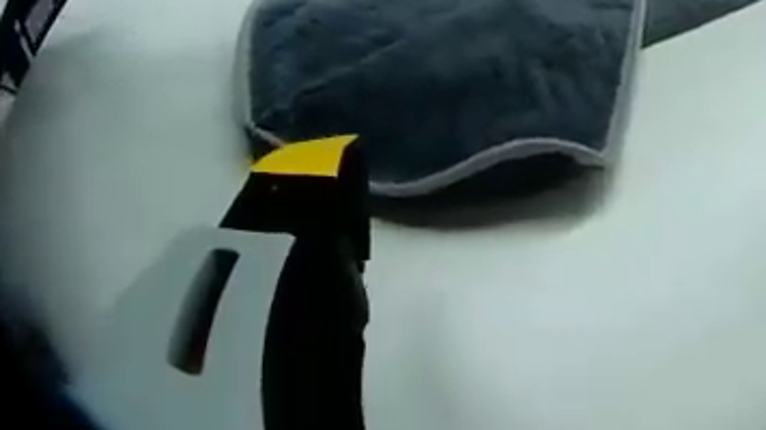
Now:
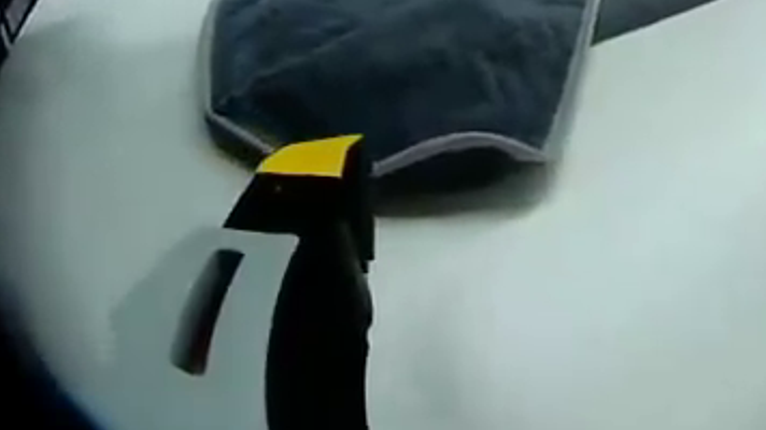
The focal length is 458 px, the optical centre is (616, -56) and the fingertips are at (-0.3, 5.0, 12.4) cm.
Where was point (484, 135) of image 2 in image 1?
[546, 141]
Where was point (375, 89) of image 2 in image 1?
[431, 99]
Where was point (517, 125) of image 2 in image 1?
[573, 130]
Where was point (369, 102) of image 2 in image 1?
[425, 113]
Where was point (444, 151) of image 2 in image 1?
[507, 158]
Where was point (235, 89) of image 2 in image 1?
[279, 101]
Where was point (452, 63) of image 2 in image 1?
[506, 71]
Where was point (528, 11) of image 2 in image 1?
[581, 17]
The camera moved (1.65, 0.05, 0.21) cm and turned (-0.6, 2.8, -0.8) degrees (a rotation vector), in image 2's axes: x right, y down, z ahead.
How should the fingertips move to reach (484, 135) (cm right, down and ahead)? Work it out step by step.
Same point in image 1: (546, 141)
Lens distortion: too large to triangulate
Depth ≈ 16.9 cm
Right of the camera ≈ -5.4 cm
Down from the camera ≈ 7.8 cm
From the fingertips = (right, down, depth) − fingertips = (-5.4, 7.8, 16.9) − (-0.3, 5.0, 12.4) = (-5.1, 2.8, 4.5) cm
Between the fingers? no
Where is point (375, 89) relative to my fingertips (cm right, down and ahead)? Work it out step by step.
Same point in image 1: (431, 99)
Lens distortion: too large to triangulate
Depth ≈ 20.6 cm
Right of the camera ≈ -12.6 cm
Down from the camera ≈ 7.6 cm
From the fingertips = (right, down, depth) − fingertips = (-12.6, 7.6, 20.6) − (-0.3, 5.0, 12.4) = (-12.3, 2.6, 8.2) cm
Between the fingers? no
